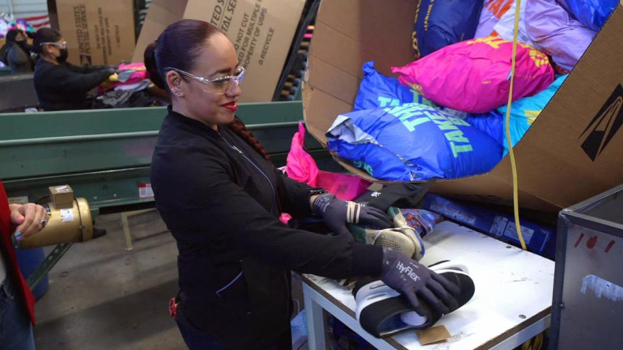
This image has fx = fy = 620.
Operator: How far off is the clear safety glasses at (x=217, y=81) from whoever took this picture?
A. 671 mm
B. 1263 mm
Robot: B
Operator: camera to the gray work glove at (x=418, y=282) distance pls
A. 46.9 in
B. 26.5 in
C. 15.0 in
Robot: A
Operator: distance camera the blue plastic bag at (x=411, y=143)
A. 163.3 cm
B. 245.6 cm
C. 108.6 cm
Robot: A
